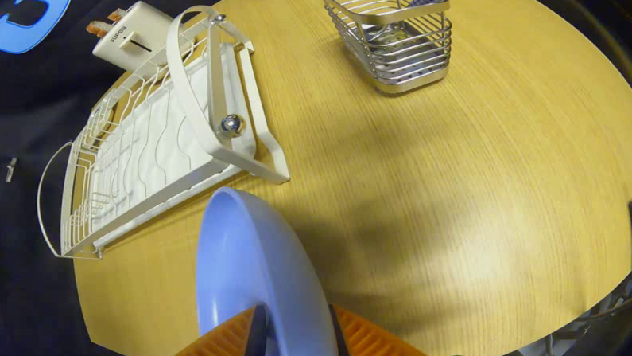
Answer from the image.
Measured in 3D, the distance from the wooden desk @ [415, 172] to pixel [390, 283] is 9.1 cm.
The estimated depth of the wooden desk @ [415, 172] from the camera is 18.0 cm.
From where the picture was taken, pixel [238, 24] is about 36.2 cm away.
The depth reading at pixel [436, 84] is 19.4 cm.
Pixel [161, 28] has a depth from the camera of 30.0 cm.
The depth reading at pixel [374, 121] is 20.6 cm.
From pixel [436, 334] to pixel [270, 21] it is 46.7 cm.
